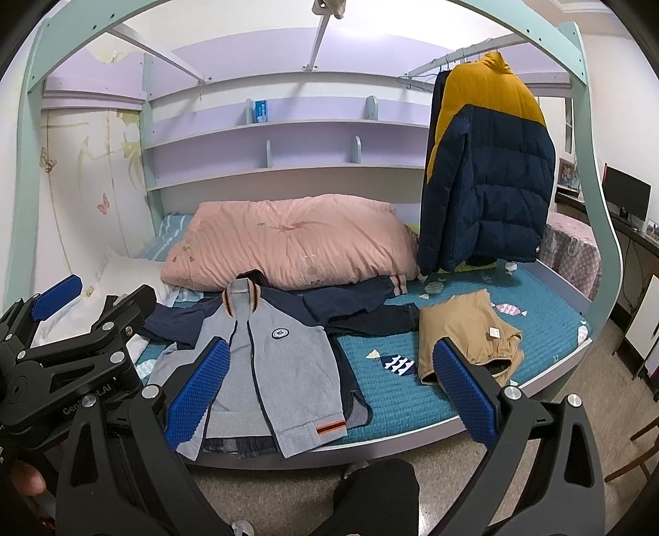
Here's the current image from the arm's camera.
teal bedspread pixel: (400, 396)
